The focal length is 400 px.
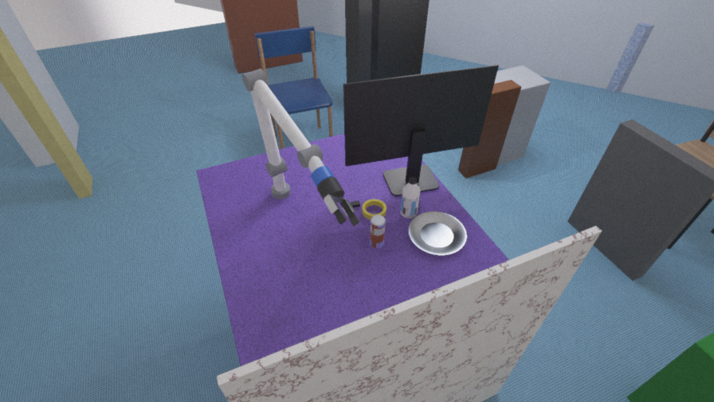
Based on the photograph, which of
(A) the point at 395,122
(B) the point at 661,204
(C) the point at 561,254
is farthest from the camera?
(B) the point at 661,204

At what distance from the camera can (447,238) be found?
60.87 inches

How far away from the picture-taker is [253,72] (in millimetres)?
1384

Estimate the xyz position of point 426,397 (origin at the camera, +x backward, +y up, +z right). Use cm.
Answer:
(-144.1, -70.6, 25.0)

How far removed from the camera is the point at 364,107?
4.804 ft

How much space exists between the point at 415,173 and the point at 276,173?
58.7cm

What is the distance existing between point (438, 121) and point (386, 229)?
47.6cm

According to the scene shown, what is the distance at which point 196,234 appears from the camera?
2.58m

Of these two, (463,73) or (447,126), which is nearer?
(463,73)

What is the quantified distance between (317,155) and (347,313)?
530mm

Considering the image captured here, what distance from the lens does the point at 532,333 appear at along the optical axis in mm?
1450

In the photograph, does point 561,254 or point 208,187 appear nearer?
point 561,254

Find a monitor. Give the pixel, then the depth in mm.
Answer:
(415,120), 1561 mm

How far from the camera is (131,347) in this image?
2.04 metres

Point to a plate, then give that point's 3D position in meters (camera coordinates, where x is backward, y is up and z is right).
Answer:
(437, 233), at (-1.563, -0.126, 0.312)

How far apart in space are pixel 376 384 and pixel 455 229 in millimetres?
678

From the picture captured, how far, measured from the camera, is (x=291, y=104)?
2.84m

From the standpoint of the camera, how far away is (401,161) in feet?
6.19

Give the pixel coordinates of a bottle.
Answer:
(410,199)

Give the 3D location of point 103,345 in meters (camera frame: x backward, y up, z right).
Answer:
(-2.049, -0.739, -1.296)
